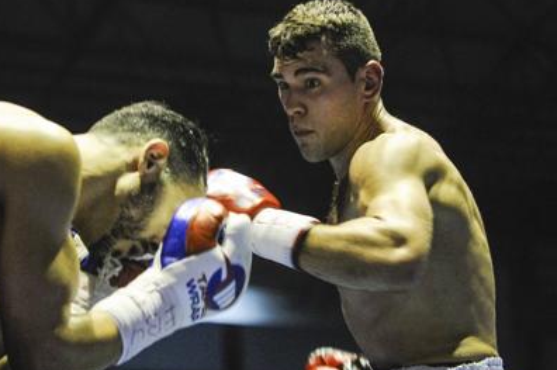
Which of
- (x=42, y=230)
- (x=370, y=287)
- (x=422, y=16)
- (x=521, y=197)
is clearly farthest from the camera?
(x=521, y=197)

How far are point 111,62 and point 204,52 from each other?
2.93ft

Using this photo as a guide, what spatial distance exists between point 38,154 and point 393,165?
1223 mm

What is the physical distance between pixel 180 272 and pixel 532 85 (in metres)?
14.6

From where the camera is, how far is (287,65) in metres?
5.31

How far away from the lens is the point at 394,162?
4.79 metres

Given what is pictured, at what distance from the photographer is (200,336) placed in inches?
819

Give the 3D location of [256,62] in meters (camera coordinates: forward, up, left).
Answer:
(17.50, 1.02, 0.18)

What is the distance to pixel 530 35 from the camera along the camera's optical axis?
55.1 ft

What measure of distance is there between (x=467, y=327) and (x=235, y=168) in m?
13.6

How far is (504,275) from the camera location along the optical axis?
22809 millimetres

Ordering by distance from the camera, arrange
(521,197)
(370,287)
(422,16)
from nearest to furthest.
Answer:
1. (370,287)
2. (422,16)
3. (521,197)

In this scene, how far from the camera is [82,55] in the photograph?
16.6 meters

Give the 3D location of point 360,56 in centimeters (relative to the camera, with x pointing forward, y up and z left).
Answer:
(532, 32, -21)

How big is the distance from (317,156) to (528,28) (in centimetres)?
1151

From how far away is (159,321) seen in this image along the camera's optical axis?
163 inches

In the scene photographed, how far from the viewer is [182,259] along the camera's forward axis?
4.23 metres

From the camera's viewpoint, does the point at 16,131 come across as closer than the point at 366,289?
Yes

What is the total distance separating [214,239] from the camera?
4.28 meters

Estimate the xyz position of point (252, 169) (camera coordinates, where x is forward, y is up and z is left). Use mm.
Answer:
(18750, 138, 232)

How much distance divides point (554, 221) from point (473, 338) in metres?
16.4

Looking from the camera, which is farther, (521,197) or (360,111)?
(521,197)

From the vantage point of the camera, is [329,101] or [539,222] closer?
[329,101]
